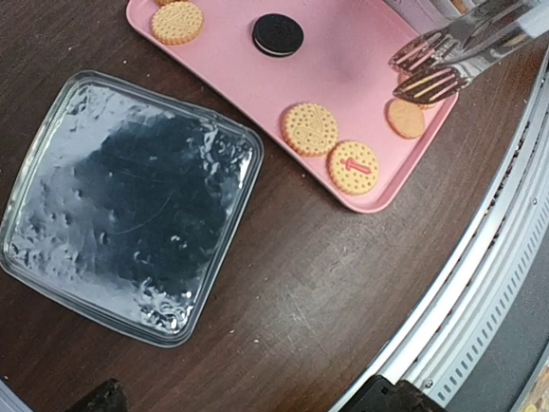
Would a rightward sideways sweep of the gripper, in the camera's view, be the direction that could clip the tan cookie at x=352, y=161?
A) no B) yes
B) yes
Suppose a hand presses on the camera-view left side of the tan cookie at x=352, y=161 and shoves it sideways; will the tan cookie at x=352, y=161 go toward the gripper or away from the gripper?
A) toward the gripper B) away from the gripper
B) away from the gripper
